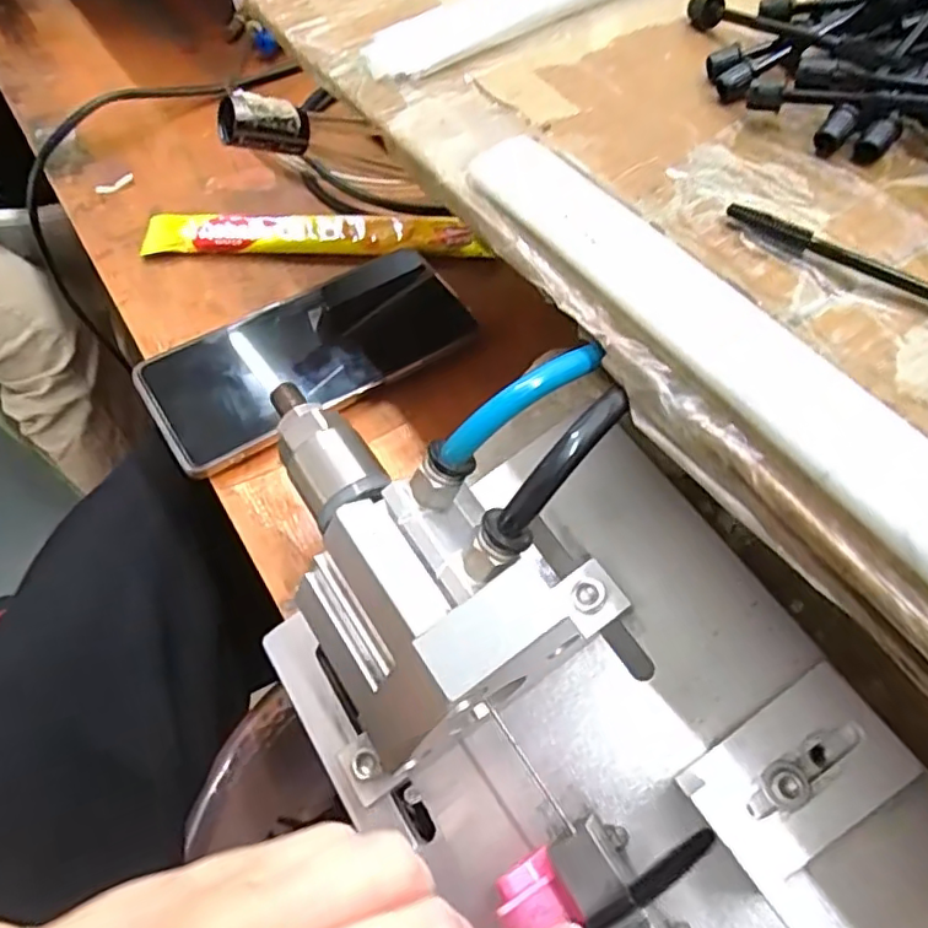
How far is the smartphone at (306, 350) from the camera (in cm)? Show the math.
Opposite edges: (158, 428), (448, 285)
Real span across the line of sight ~ 16.4 cm
Span in the image = sqrt((448 - 158)**2 + (428 - 285)**2) = 323 px
Focal length ~ 690 px
Depth = focal length * real span / span in the image = 690 * 16.4 / 323 = 35.0 cm
